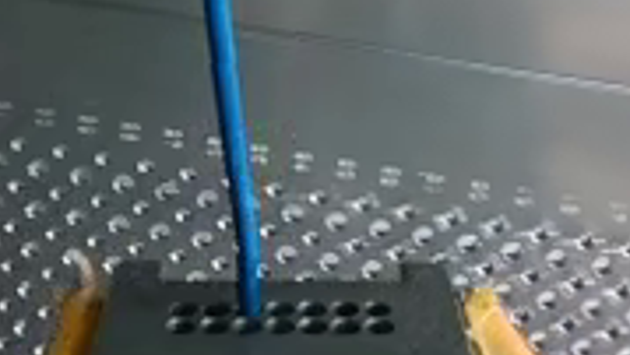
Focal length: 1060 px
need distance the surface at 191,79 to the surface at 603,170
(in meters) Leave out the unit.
0.186
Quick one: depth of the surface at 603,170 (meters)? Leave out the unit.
0.472
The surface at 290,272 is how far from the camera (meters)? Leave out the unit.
0.491
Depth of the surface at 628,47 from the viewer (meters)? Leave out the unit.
0.458
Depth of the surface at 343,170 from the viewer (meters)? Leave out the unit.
0.478
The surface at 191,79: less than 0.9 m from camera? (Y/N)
Y.
